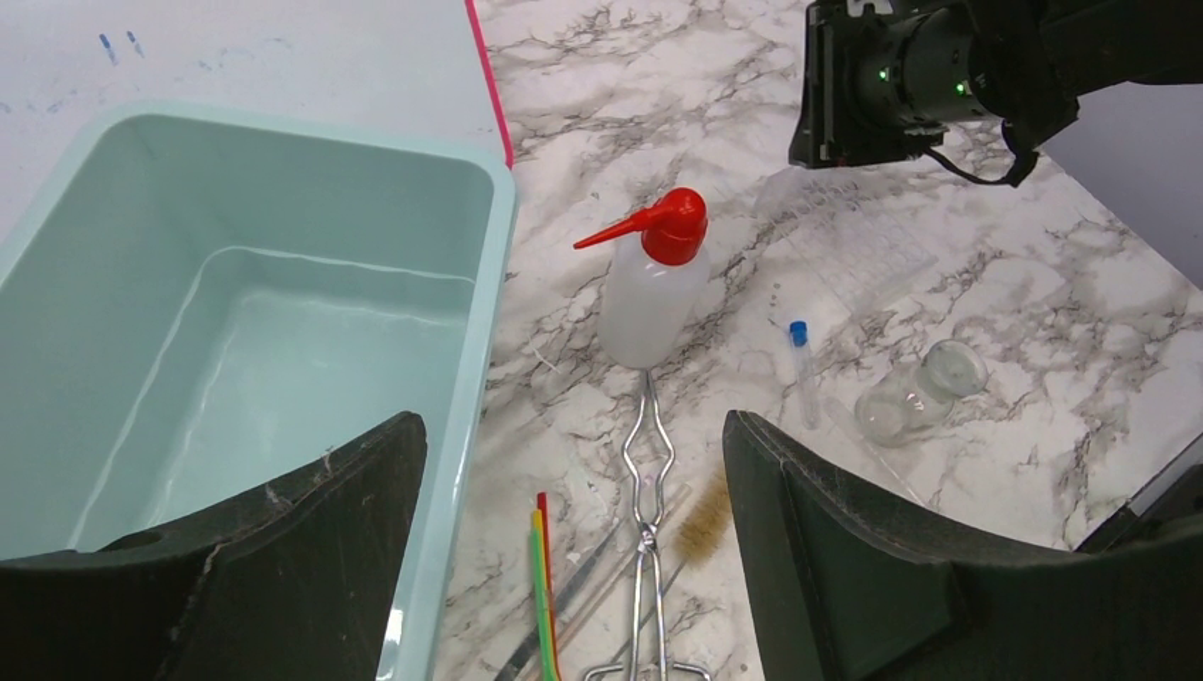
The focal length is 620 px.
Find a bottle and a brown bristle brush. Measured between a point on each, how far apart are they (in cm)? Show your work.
Bottle: at (657, 275), depth ≈ 35.4 cm
Brown bristle brush: at (708, 521), depth ≈ 39.2 cm
Gap across the image ≈ 15.6 cm
Depth gap = 39.2 - 35.4 = 3.8 cm
Distance = sqrt(gap across the image^2 + depth gap^2) = sqrt(15.6^2 + 3.8^2) = 16.1 cm
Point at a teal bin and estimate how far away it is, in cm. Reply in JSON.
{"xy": [253, 261], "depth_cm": 39.9}
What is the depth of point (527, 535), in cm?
37.7
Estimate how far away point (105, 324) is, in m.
0.310
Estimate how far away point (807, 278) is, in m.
0.502
